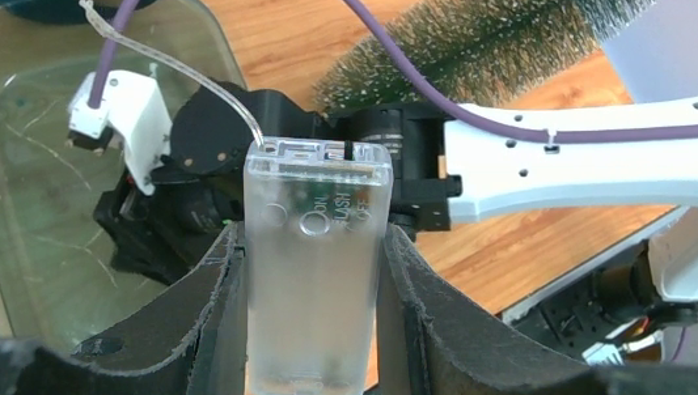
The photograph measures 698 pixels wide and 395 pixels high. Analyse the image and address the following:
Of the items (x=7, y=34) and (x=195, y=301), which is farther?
(x=7, y=34)

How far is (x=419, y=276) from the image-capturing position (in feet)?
0.35

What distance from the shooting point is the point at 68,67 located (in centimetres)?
54.8

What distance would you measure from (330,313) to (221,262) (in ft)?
0.14

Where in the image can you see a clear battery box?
(317, 266)

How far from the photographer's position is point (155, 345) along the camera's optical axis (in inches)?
2.81

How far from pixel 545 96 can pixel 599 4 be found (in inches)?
15.99

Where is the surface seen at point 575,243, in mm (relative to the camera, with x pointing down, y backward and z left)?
(57, -724, -282)

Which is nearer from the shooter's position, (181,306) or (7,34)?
(181,306)

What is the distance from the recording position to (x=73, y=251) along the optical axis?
0.50 meters

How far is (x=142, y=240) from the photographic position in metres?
0.38

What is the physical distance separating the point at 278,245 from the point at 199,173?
0.595 ft

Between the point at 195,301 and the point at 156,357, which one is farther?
the point at 195,301

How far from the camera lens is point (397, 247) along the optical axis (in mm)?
124

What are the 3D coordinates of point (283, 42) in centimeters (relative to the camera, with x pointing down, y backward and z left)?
(-18.3, -65.5, 7.8)

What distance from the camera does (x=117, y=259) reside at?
1.466ft

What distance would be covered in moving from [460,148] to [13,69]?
0.45m

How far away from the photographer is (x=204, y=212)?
36.8 centimetres
